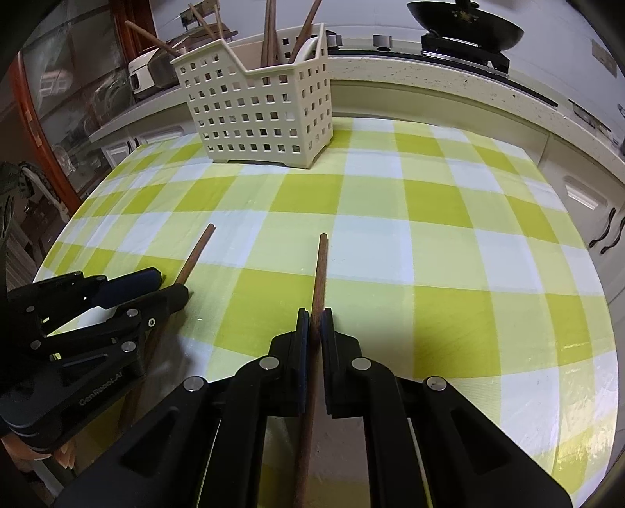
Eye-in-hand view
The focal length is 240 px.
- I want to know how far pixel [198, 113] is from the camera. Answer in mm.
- It's about 213 millimeters away.
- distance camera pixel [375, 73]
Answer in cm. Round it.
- I'd say 27 centimeters.
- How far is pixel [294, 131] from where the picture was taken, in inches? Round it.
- Depth: 8 inches.
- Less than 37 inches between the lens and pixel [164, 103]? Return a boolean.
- True
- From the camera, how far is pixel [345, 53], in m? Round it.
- About 0.31 meters from the camera.
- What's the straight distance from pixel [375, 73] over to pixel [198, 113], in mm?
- It comes to 249 millimeters.
